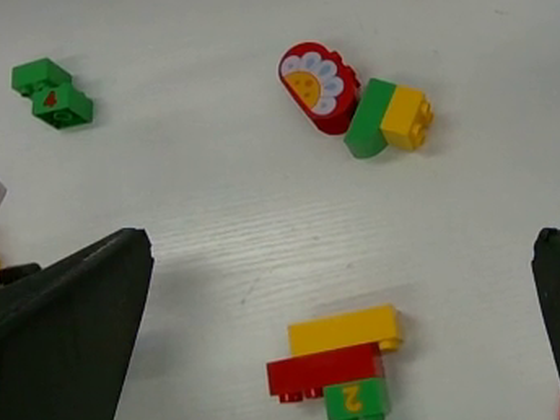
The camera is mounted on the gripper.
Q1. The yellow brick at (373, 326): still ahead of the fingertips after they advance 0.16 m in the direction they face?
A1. nope

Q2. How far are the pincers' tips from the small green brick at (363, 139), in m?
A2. about 0.264 m

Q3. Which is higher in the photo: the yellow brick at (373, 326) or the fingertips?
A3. the fingertips

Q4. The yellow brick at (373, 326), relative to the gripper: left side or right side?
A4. right

